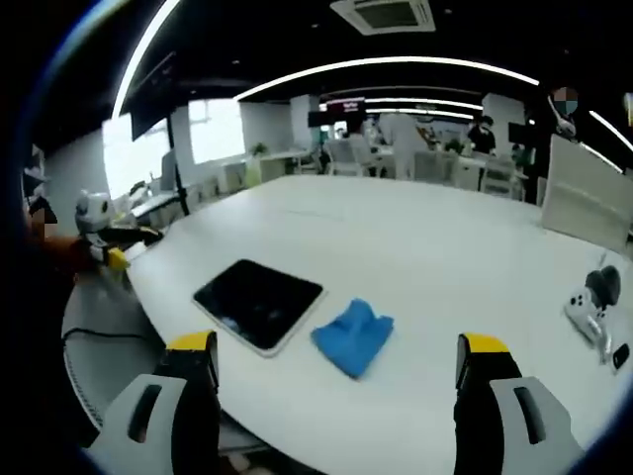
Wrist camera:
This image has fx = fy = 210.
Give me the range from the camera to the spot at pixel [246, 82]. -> ~378cm.
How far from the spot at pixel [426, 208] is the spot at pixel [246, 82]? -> ~550cm.
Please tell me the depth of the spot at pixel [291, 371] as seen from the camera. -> ~22cm.
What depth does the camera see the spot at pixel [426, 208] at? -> ~70cm.
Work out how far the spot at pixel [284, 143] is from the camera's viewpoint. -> ~619cm.
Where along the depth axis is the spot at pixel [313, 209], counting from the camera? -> ~74cm.
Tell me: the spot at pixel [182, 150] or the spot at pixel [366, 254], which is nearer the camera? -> The spot at pixel [366, 254].
